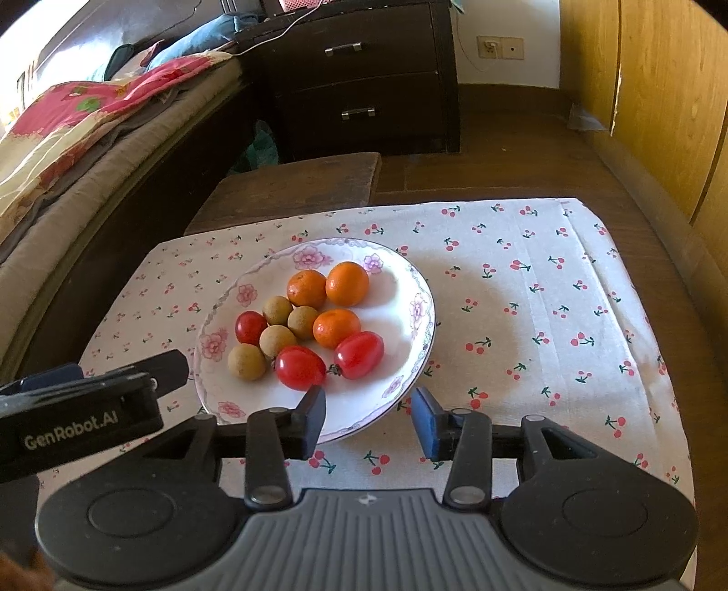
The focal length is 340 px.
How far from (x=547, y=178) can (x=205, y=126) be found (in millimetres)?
828

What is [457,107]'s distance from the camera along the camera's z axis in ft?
2.429

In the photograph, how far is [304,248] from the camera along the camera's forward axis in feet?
0.957

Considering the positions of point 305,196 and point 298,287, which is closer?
point 298,287

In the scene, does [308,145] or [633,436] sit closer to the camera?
[633,436]

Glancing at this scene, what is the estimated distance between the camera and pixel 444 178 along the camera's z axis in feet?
2.619

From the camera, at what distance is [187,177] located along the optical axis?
0.550 m

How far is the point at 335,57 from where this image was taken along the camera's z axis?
0.660 metres

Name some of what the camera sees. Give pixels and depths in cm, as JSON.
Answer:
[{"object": "cherry-print cloth", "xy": [546, 296], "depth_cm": 24.4}, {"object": "flowered white plate", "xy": [401, 291], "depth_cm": 25.4}]

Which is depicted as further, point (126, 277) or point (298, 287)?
point (126, 277)

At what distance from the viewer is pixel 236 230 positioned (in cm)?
38.5

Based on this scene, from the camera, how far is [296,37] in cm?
61.3

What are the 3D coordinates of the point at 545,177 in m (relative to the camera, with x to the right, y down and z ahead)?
(0.465, -0.364, 0.747)

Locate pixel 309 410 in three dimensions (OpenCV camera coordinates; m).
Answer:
(-0.019, 0.030, 0.108)

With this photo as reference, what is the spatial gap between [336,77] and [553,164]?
627 mm

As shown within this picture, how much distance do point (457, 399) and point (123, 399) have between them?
0.188m

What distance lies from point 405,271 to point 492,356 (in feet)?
0.288

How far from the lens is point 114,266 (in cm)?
39.5
